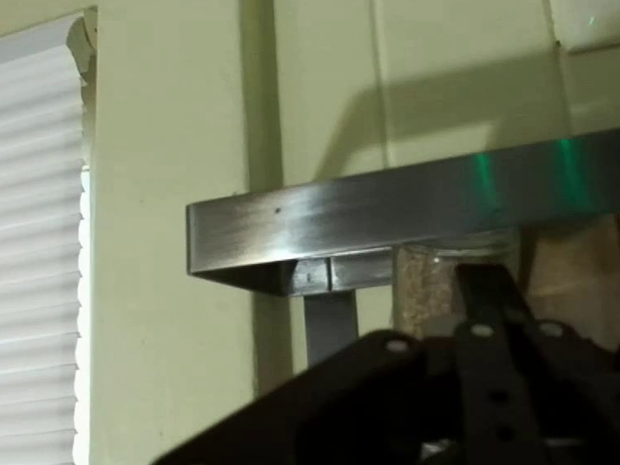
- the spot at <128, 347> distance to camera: 0.293 meters
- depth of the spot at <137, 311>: 0.295 meters
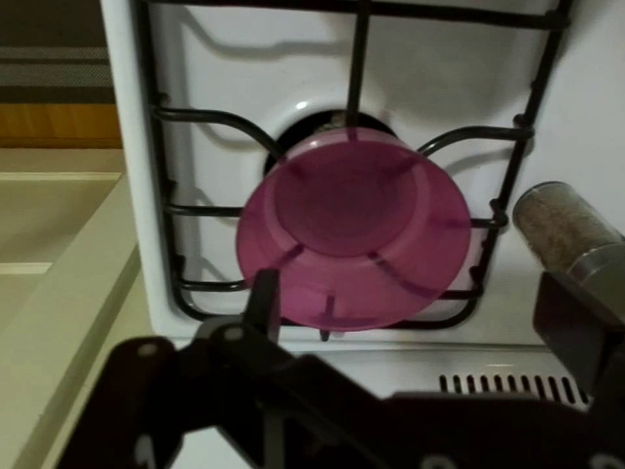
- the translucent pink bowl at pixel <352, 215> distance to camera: 0.289 meters
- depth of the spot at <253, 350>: 0.109 meters
